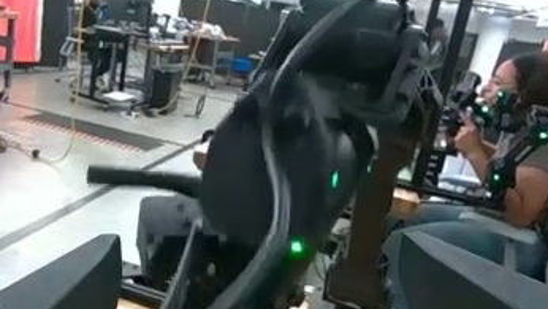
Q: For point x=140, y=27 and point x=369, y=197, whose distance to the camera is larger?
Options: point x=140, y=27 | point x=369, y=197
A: point x=140, y=27
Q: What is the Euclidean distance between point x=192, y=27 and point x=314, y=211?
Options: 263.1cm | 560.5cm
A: 560.5cm
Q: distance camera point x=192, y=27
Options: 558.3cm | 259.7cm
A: 558.3cm
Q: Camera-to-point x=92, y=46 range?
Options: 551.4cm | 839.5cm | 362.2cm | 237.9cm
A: 551.4cm
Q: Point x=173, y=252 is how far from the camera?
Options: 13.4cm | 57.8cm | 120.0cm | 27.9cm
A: 27.9cm
